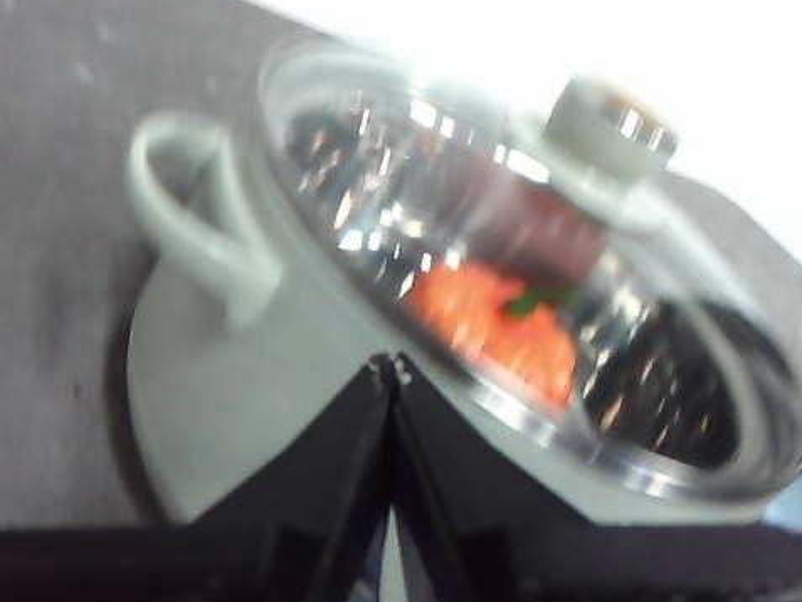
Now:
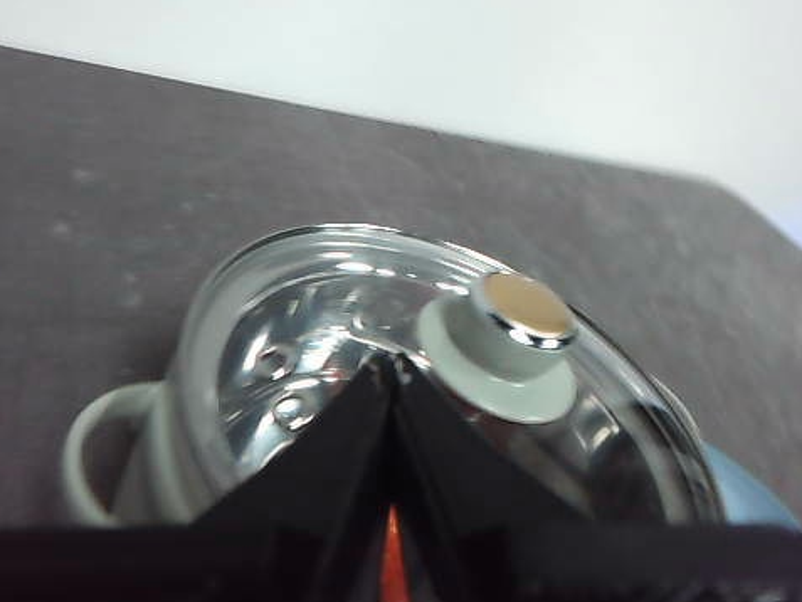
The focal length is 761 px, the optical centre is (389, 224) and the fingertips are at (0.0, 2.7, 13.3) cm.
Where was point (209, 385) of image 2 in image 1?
[282, 136]
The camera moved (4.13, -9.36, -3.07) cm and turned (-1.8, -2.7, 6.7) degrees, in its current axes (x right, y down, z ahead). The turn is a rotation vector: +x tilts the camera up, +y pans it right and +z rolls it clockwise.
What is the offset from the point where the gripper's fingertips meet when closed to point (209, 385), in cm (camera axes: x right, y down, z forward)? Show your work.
In image 1: (282, 136)
Lens distortion: small
With the camera's turn undone = (282, 136) rotated by (1.8, 2.7, -6.7) degrees = (307, 123)
Parallax in y = 123 - 385 = -262 px
Pixels from centre = 123 - 224 = -101 px
Depth = (focal length * move down - pixels from centre * move ahead) / parallax = (761 * (-9.36) - (-101) * (-3.07)) / (-262) = (-7122.96 - 310.07) / (-262) = -7433.03 / (-262) = 28.4 cm
Right of the camera = (x - centre x) * depth / focal length = (209 - 389) * 28.4 / 761 = -6.7 cm
Down from the camera = (y - centre y) * depth / focal length = (385 - 224) * 28.4 / 761 = 6.0 cm
From the fingertips = (right, down, depth) - fingertips = (-6.7, 6.0, 28.4) - (0.0, 2.7, 13.3) = (-6.7, 3.3, 15.1) cm
Between the fingers? no
